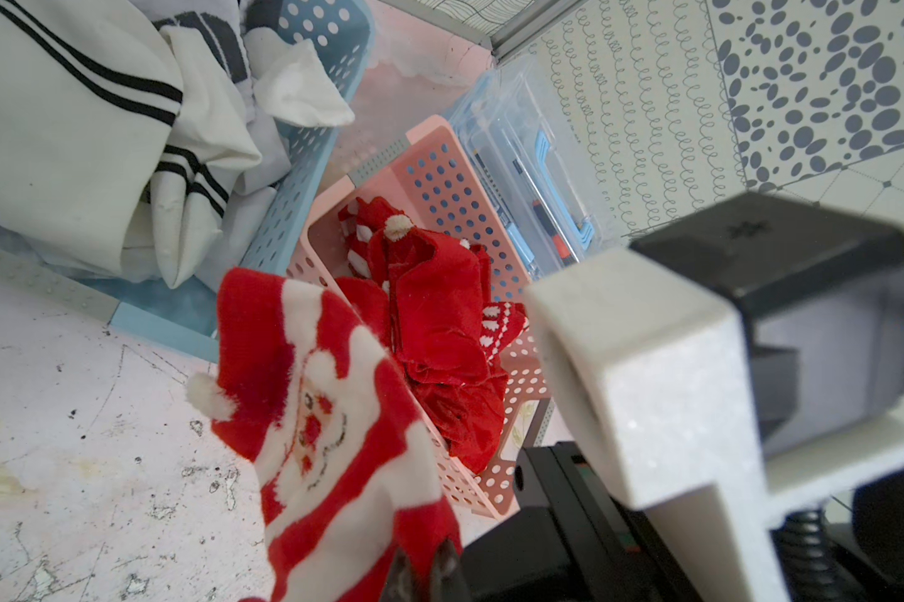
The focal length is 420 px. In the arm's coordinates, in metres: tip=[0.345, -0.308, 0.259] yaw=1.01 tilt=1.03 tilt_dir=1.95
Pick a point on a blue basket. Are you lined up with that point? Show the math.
Blue basket: pixel (305, 21)
Going straight down, the gripper lands at: (151, 502)
Gap right in the picture ≈ 0.039 m
Gap up in the picture ≈ 0.346 m
Picture right, in the arm's axes = (cos(yaw), sin(yaw)) = (cos(1.01), sin(1.01)) = (0.532, 0.847)
Picture up, in the arm's axes = (-sin(yaw), cos(yaw)) = (-0.847, 0.532)
Move = gap right × picture right + gap up × picture up = 0.039 × (0.532, 0.847) + 0.346 × (-0.847, 0.532) = (-0.272, 0.217) m
New position = tip + move = (0.345, -0.308) + (-0.272, 0.217) = (0.073, -0.091) m
Distance to move = √((-0.272)² + 0.217²) = 0.348 m
Lined up (within 0.02 m)? 0.348 ≥ 0.02, so no
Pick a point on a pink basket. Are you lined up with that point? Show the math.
Pink basket: pixel (427, 183)
Going straight down, the gripper lands at: (151, 502)
Gap right in the picture ≈ 0.192 m
Gap up in the picture ≈ 0.282 m
Picture right, in the arm's axes = (cos(yaw), sin(yaw)) = (cos(1.01), sin(1.01)) = (0.532, 0.847)
Picture up, in the arm's axes = (-sin(yaw), cos(yaw)) = (-0.847, 0.532)
Move = gap right × picture right + gap up × picture up = 0.192 × (0.532, 0.847) + 0.282 × (-0.847, 0.532) = (-0.137, 0.313) m
New position = tip + move = (0.345, -0.308) + (-0.137, 0.313) = (0.208, 0.005) m
Distance to move = √((-0.137)² + 0.313²) = 0.342 m
Lined up (within 0.02 m)? 0.342 ≥ 0.02, so no
